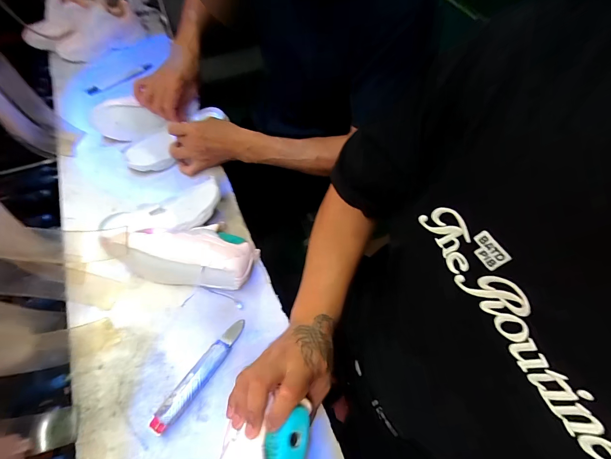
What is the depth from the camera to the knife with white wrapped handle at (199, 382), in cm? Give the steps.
Edges: (244, 321), (152, 431)
Actual span across the view ≈ 19.3 cm
Apparent span = √((244 - 152)² + (431 - 321)²) = 143 px
Focal length ≈ 310 px
Depth = focal length × actual span / apparent span = 310 × 19.3 / 143 = 41.8 cm
